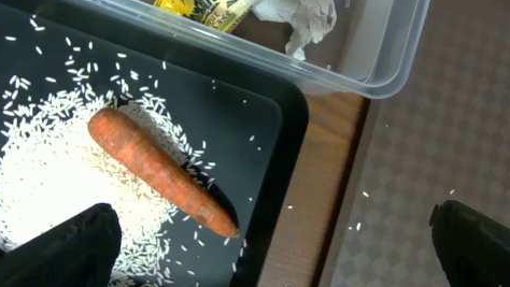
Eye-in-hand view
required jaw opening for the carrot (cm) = 2.2
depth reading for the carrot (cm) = 22.6
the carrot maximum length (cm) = 12.6
